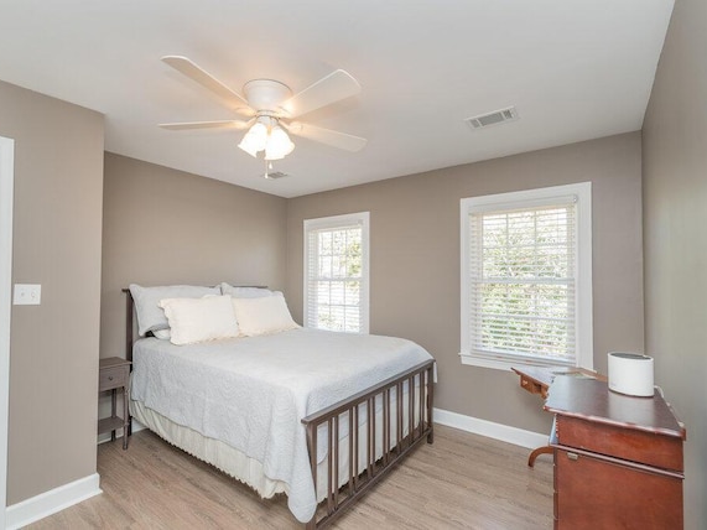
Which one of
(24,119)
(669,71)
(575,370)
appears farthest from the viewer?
(575,370)

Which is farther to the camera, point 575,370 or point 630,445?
point 575,370

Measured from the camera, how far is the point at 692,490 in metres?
1.54

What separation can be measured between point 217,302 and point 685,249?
3138 millimetres

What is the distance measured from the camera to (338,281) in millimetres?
4496

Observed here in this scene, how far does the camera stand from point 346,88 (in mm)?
1655

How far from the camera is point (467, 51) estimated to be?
181cm

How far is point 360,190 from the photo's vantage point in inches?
169

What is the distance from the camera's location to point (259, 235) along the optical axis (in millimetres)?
4597

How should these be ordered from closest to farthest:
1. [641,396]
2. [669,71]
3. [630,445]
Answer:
[630,445] < [641,396] < [669,71]

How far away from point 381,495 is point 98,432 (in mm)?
2096

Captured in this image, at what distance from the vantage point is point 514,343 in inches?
130

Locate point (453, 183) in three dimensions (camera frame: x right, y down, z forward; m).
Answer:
(0.96, -0.78, 3.64)

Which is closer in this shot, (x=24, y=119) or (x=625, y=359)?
(x=625, y=359)

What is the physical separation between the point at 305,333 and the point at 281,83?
2.32 meters

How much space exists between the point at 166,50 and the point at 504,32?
158 cm

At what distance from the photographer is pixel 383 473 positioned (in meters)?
2.55

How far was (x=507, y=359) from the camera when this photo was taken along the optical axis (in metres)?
3.31

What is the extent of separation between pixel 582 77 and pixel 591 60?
0.18 meters

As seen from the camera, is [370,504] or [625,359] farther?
[370,504]

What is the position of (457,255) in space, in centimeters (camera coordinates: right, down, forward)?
(98, -9, 359)

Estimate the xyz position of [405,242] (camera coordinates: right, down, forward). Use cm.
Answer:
(54, -24, 395)

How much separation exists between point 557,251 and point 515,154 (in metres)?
0.92
